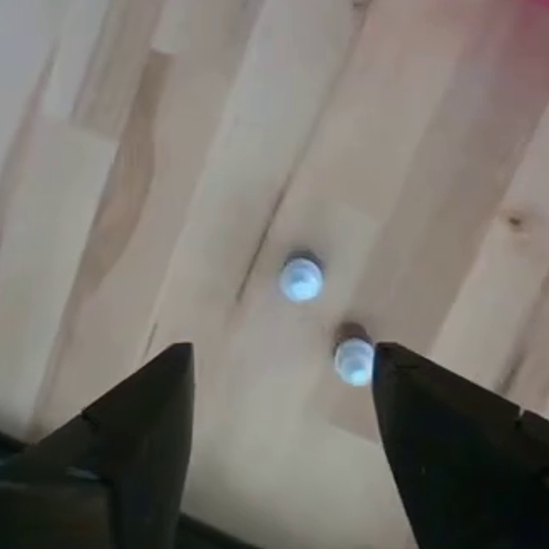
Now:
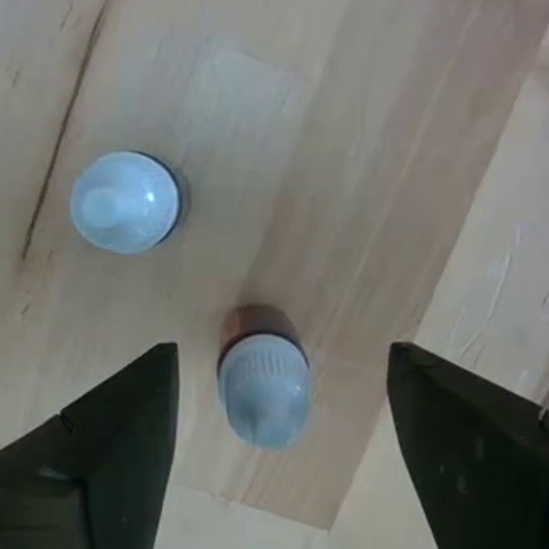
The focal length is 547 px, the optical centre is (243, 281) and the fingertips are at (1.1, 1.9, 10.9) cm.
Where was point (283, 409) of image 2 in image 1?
[364, 371]
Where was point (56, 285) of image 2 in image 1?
[252, 310]
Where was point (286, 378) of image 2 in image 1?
[366, 360]
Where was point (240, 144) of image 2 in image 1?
[347, 250]
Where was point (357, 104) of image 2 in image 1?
[405, 231]
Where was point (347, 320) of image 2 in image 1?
[396, 335]
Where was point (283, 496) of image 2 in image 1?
[359, 422]
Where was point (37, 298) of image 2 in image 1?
[243, 316]
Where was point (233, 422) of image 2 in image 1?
[342, 378]
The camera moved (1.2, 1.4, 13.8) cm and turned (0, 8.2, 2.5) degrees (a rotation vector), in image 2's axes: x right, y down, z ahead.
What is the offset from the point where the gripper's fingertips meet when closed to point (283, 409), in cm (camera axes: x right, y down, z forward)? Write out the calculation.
Same point in image 1: (364, 371)
Lens distortion: small
Corrected for the turn = (364, 371) rotated by (0, -8.2, -2.5) degrees = (288, 366)
Parallax in y = 366 - 409 = -43 px
Pixels from centre = 366 - 281 = 85 px
Depth = (focal length · move down - pixels from centre · move ahead) / parallax = (547 · 1.4 - 85 · 13.8) / (-43) = (765.8 - 1173) / (-43) = -407.2 / (-43) = 9.5 cm
Right of the camera = (x - centre x) · depth / focal length = (283 - 243) · 9.5 / 547 = 0.7 cm
Down from the camera = (y - centre y) · depth / focal length = (409 - 281) · 9.5 / 547 = 2.2 cm
From the fingertips = (right, down, depth) - fingertips = (0.7, 2.2, 9.5) - (1.1, 1.9, 10.9) = (-0.4, 0.3, -1.4) cm
Between the fingers? yes
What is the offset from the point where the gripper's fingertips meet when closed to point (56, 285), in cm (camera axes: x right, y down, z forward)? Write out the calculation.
Same point in image 1: (252, 310)
Lens distortion: small
Corrected for the turn = (252, 310) rotated by (0, -8.2, -2.5) degrees = (175, 312)
Parallax in x = 175 - 56 = 119 px
Pixels from centre = 175 - 243 = -68 px
Depth = (focal length · move right - pixels from centre · move ahead) / parallax = (547 · 1.2 - (-68) · 13.8) / 119 = (656.4 - (-938.4)) / 119 = 1594.8 / 119 = 13.4 cm
Right of the camera = (x - centre x) · depth / focal length = (56 - 243) · 13.4 / 547 = -4.6 cm
Down from the camera = (y - centre y) · depth / focal length = (285 - 281) · 13.4 / 547 = 0.1 cm
From the fingertips = (right, down, depth) - fingertips = (-4.6, 0.1, 13.4) - (1.1, 1.9, 10.9) = (-5.7, -1.8, 2.5) cm
Between the fingers? no
